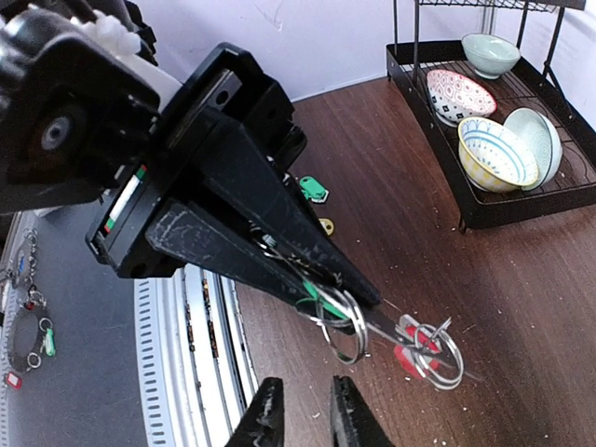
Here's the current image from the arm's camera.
**Tool tip moves 10 in along its heading. Still short of the green-tagged key located at column 319, row 195 afterwards? (Y/N)**
Y

**Tell me whether the green-tagged key located at column 319, row 195 sits left of the fingers. (Y/N)**
N

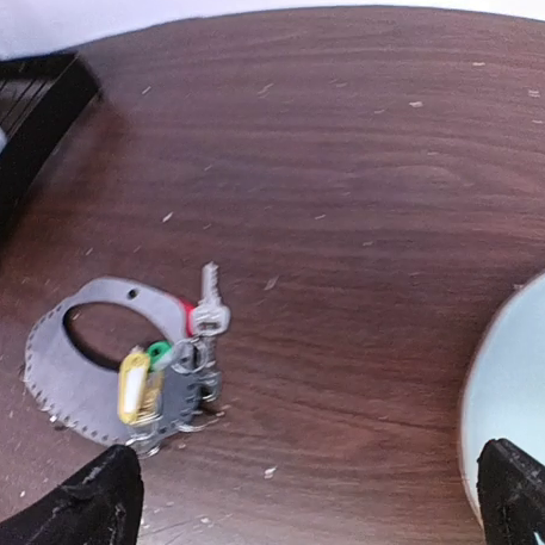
**Tool tip moves 10 in along its heading. Still short of the yellow tag located at column 135, row 366 afterwards? (Y/N)**
N

**Tell me whether the yellow tag located at column 135, row 366 sits left of the fingers. (Y/N)**
Y

